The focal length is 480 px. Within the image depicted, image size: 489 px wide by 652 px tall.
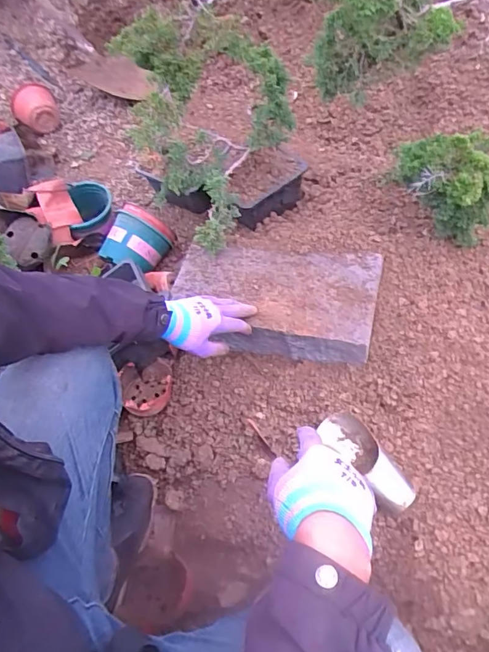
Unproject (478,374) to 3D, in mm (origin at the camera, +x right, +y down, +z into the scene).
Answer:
(372, 78, 763)

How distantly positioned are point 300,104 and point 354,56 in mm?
731

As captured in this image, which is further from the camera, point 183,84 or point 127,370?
point 127,370

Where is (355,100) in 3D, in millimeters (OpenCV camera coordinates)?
(283, -574, 1220)

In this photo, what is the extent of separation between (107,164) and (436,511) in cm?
118.7

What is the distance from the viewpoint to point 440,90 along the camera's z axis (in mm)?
1090

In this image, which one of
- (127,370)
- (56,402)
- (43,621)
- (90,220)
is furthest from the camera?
(90,220)

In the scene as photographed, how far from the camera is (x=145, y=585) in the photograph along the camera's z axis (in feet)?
2.543

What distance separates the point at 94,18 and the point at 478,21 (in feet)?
4.057

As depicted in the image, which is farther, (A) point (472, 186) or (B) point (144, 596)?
(B) point (144, 596)

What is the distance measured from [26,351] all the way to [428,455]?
606mm

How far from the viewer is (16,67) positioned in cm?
168.6

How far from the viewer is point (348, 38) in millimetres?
598

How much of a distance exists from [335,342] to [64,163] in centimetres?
103.6

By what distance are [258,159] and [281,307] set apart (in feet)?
1.232

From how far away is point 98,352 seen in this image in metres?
0.605

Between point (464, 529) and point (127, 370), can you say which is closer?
point (464, 529)

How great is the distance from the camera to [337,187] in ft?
3.412

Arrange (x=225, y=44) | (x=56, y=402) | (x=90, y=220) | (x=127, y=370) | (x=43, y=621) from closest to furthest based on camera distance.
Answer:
(x=43, y=621), (x=56, y=402), (x=225, y=44), (x=127, y=370), (x=90, y=220)

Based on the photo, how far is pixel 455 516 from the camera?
0.715 metres

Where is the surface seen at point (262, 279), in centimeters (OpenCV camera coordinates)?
(3.1, -8.1, 83.4)

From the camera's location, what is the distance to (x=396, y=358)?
771 millimetres

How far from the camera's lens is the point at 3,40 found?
1.787 m
